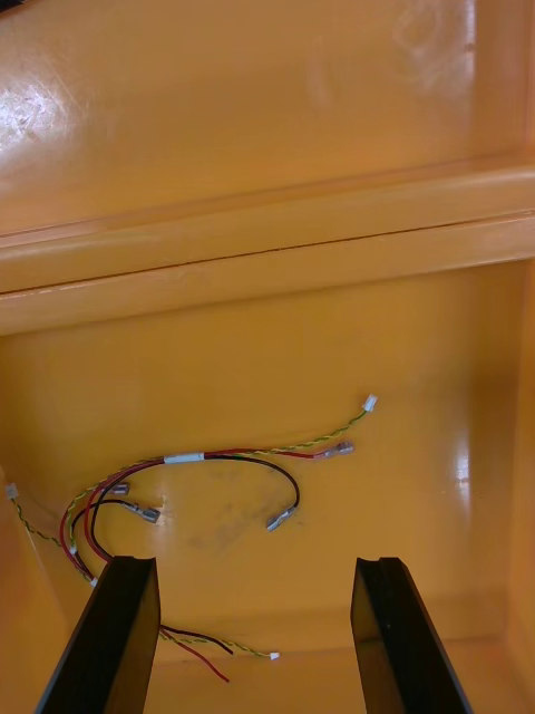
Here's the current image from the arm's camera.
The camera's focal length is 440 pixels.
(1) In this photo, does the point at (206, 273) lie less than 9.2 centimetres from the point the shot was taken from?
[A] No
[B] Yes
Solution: [A]
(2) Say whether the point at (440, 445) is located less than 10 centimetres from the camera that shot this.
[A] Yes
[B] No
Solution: [B]
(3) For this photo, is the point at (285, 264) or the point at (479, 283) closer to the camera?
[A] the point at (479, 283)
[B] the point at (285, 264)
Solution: [B]
